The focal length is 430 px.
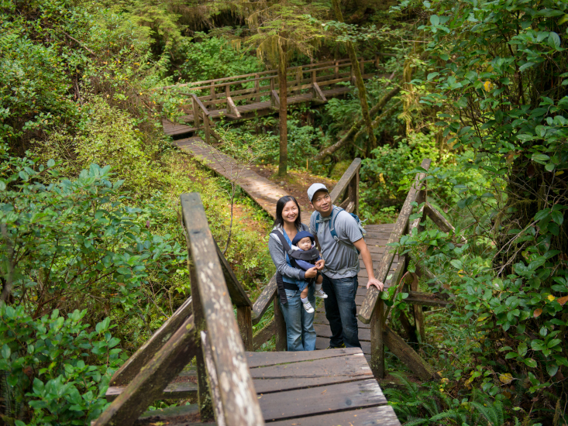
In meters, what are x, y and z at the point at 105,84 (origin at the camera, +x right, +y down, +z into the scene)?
(-3.79, -2.73, 9.17)

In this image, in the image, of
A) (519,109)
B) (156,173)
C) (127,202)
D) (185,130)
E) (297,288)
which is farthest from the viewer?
(185,130)

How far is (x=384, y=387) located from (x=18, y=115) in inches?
274

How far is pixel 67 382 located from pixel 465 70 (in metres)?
3.19

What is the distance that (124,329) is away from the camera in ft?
16.1

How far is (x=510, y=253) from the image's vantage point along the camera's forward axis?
336 cm

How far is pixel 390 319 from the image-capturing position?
6.57 meters

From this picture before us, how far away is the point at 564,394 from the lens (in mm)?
3176

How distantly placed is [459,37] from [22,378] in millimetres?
3653

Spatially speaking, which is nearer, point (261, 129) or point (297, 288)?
point (297, 288)

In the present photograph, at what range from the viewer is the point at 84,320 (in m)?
3.89

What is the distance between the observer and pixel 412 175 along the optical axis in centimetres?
1141

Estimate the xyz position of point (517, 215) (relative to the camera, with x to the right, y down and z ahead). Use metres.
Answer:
(1.83, 0.02, 3.35)

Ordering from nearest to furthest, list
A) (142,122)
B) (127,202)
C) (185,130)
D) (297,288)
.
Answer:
(297,288), (127,202), (142,122), (185,130)

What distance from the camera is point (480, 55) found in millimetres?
3075

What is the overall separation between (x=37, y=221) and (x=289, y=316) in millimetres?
2361

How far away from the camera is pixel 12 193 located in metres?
2.68

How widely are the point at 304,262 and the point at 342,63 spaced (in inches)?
751

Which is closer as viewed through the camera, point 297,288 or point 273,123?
point 297,288

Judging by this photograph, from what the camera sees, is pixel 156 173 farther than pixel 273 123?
No

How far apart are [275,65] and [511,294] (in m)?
11.8

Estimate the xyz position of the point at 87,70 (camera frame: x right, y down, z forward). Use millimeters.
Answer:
(-3857, -2813, 8484)

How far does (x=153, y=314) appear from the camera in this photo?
6.07 meters
